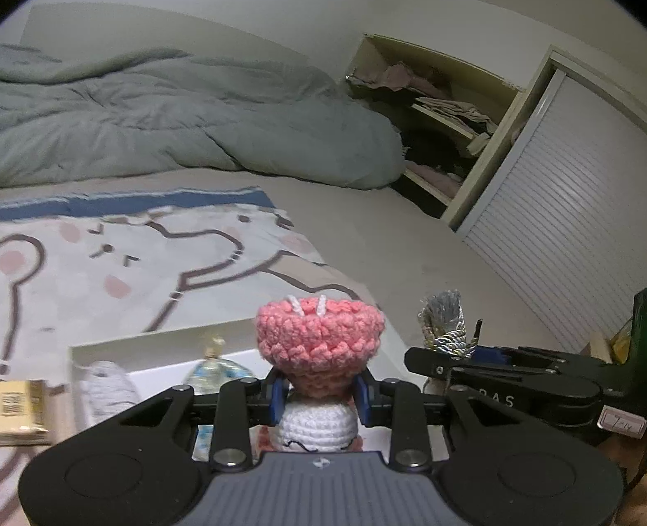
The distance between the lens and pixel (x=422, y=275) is 69.4cm.
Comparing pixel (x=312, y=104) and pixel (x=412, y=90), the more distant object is pixel (x=412, y=90).
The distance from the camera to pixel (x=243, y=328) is 30.0cm.
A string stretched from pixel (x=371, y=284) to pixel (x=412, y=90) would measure 105.8cm.
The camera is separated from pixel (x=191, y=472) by 4.7cm.
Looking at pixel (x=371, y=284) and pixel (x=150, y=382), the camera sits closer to pixel (x=150, y=382).
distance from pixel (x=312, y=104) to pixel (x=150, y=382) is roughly 103.4cm
